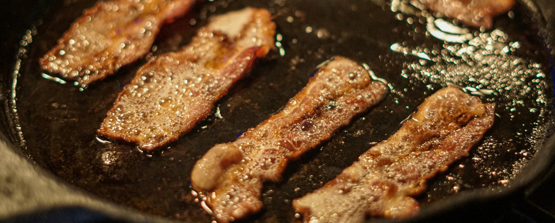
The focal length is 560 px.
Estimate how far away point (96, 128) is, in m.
0.28
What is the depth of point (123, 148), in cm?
27.5
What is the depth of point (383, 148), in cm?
27.0
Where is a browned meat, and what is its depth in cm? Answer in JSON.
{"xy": [189, 79], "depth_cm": 30.2}
